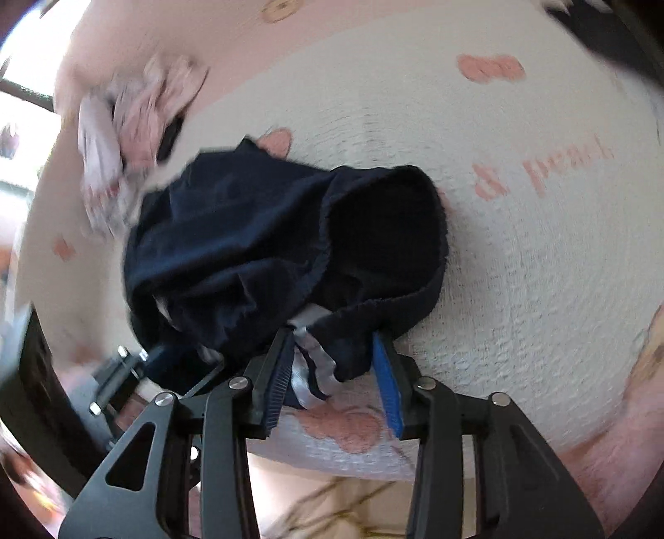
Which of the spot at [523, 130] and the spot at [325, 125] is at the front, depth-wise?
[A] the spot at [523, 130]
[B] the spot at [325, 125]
A
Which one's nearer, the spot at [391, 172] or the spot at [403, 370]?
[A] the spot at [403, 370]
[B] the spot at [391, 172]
A
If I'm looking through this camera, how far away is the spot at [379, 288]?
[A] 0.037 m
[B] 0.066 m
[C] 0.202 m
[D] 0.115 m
D
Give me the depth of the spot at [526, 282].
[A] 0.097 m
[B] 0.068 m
A
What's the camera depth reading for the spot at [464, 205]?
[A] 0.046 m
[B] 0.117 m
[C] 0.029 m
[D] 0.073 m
B
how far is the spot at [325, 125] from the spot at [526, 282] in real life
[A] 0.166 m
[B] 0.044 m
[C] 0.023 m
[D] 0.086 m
A
